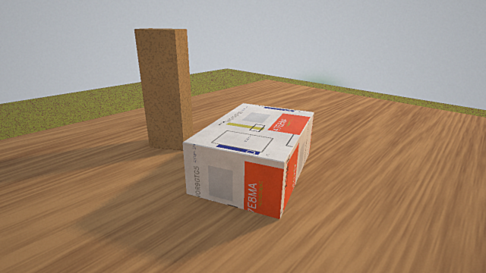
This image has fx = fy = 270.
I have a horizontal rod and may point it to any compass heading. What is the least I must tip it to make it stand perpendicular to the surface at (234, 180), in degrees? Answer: approximately 0°
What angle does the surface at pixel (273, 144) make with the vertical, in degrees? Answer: approximately 90°
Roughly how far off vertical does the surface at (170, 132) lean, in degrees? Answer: approximately 0°
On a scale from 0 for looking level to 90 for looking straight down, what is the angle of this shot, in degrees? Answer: approximately 23°
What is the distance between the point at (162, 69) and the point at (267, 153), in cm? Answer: approximately 19.2 centimetres
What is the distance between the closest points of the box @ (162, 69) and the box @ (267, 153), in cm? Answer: approximately 6.3 centimetres
